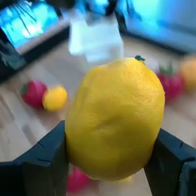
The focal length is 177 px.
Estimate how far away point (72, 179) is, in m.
0.264
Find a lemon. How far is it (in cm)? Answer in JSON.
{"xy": [115, 116], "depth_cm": 7.4}
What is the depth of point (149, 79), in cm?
8.0
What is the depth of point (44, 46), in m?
0.631
